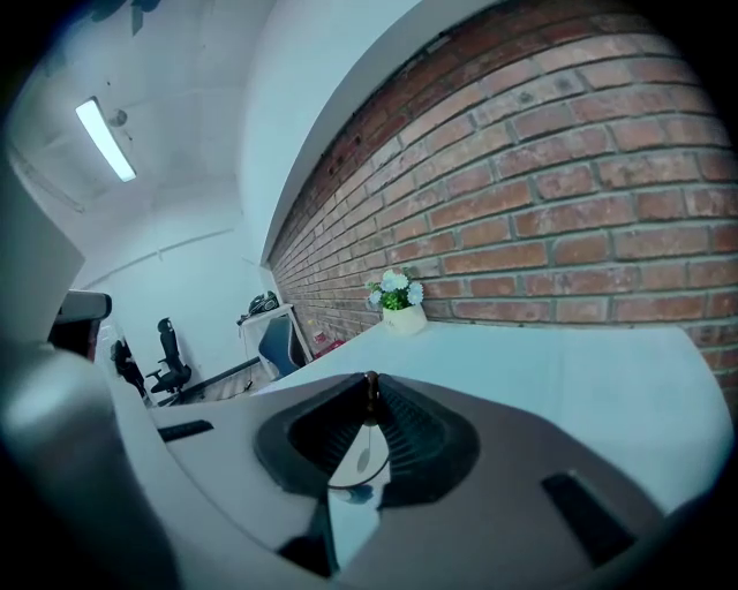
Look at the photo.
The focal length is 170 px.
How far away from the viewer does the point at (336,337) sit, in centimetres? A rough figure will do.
The depth is 117 centimetres.
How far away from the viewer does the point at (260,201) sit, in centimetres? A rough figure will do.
The depth is 114 centimetres.
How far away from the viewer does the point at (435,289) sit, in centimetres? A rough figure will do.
The depth is 46 centimetres.
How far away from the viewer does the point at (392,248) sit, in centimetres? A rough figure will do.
The depth is 52 centimetres.
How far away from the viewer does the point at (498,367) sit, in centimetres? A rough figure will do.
The depth is 26 centimetres.
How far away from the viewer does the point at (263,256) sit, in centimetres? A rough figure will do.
The depth is 193 centimetres.
